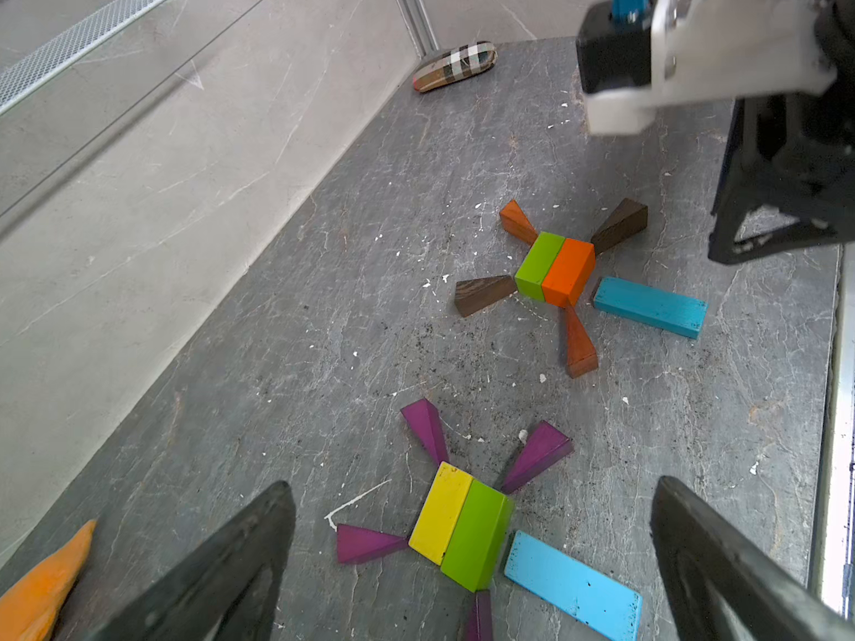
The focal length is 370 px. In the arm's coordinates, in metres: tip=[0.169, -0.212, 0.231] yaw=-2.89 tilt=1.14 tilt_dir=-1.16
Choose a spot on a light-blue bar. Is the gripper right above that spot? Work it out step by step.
Light-blue bar: at (574, 587)
Spot straight below the gripper: (571, 557)
Error right in the picture ≈ 0.000 m
Error up in the picture ≈ -0.016 m
Picture right, in the arm's axes = (cos(yaw), sin(yaw)) = (cos(-2.89), sin(-2.89)) = (-0.969, -0.249)
Picture up, in the arm's axes = (-sin(yaw), cos(yaw)) = (0.249, -0.969)
Move = error right × picture right + error up × picture up = 0.000 × (-0.969, -0.249) + (-0.016) × (0.249, -0.969) = (-0.004, 0.016) m
Goal = tip + move = (0.169, -0.212) + (-0.004, 0.016) = (0.165, -0.196) m
Length of the move = √((-0.004)² + 0.016²) = 0.016 m
Lined up (within 0.02 m)? 0.016 < 0.02, so yes
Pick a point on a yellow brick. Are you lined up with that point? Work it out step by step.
Yellow brick: at (441, 515)
Spot straight below the gripper: (571, 557)
Error right in the picture ≈ -0.090 m
Error up in the picture ≈ 0.025 m
Picture right, in the arm's axes = (cos(yaw), sin(yaw)) = (cos(-2.89), sin(-2.89)) = (-0.969, -0.249)
Picture up, in the arm's axes = (-sin(yaw), cos(yaw)) = (0.249, -0.969)
Move = error right × picture right + error up × picture up = -0.090 × (-0.969, -0.249) + 0.025 × (0.249, -0.969) = (0.093, -0.002) m
Goal = tip + move = (0.169, -0.212) + (0.093, -0.002) = (0.262, -0.214) m
Length of the move = √(0.093² + (-0.002)²) = 0.093 m
Lined up (within 0.02 m)? 0.093 ≥ 0.02, so no
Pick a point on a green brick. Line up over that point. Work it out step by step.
Green brick: at (477, 542)
Spot straight below the gripper: (571, 557)
Error right in the picture ≈ -0.062 m
Error up in the picture ≈ 0.008 m
Picture right, in the arm's axes = (cos(yaw), sin(yaw)) = (cos(-2.89), sin(-2.89)) = (-0.969, -0.249)
Picture up, in the arm's axes = (-sin(yaw), cos(yaw)) = (0.249, -0.969)
Move = error right × picture right + error up × picture up = -0.062 × (-0.969, -0.249) + 0.008 × (0.249, -0.969) = (0.062, 0.008) m
Goal = tip + move = (0.169, -0.212) + (0.062, 0.008) = (0.231, -0.204) m
Length of the move = √(0.062² + 0.008²) = 0.063 m
Lined up before moving (within 0.02 m)? 0.063 ≥ 0.02, so no
